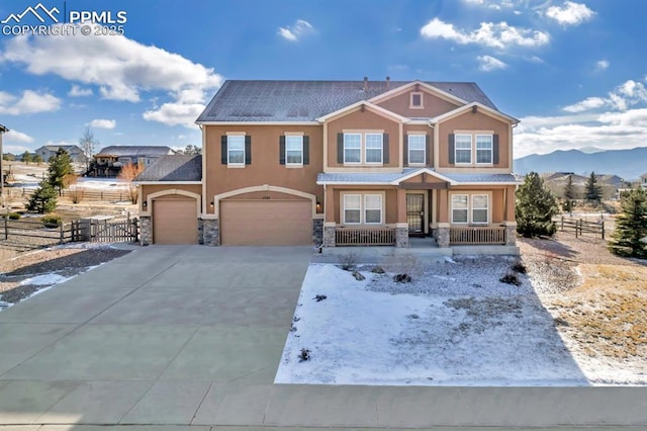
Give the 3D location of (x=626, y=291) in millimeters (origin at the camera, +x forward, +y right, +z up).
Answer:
(10977, 8409, -2120)

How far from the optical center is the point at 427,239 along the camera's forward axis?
688 inches

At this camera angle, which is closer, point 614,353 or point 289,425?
point 289,425

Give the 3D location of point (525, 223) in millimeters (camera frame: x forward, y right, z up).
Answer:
(20719, 10573, -397)

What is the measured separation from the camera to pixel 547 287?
11.5 m

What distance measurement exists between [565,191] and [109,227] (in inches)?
2163

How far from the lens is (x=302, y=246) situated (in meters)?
18.1

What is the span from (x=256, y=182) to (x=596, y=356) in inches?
561

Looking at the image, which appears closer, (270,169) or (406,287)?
(406,287)

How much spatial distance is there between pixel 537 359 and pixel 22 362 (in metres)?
8.91

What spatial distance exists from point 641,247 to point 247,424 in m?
18.5

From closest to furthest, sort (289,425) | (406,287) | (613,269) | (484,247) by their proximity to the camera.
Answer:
(289,425), (406,287), (613,269), (484,247)

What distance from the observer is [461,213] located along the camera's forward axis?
57.4 feet

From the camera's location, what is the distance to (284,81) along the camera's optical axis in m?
22.0

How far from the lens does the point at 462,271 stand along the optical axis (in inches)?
534

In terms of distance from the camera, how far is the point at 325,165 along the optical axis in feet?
56.2

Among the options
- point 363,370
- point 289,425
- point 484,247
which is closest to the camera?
point 289,425

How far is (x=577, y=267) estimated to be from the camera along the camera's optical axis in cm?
1409

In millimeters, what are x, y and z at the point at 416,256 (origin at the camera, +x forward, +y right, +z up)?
(15539, 3637, -1610)

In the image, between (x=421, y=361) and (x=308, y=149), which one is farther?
(x=308, y=149)

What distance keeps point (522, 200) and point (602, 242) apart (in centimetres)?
427

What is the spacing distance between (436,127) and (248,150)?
844cm

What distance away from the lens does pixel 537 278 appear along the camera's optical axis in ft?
41.2
